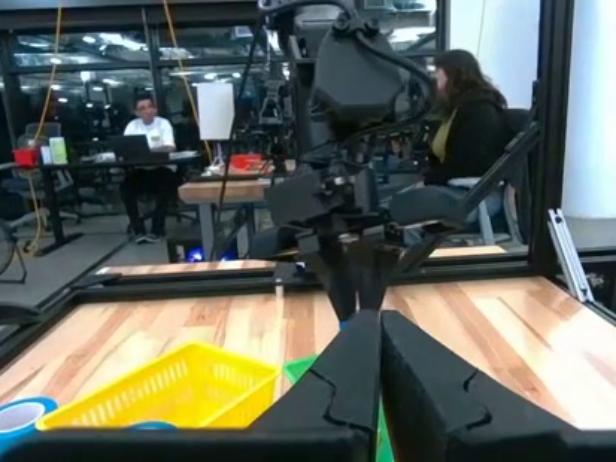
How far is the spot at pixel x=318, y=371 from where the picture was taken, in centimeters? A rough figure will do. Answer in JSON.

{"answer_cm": 7}

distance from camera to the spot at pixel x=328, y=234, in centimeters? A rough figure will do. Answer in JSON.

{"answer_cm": 40}

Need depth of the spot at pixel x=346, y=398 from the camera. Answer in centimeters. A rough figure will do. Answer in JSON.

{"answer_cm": 6}

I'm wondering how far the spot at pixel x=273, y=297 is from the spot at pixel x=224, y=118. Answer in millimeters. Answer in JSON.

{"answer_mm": 1497}

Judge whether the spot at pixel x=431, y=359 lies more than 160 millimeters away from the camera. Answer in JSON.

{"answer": false}

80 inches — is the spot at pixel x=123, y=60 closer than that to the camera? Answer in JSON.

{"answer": false}

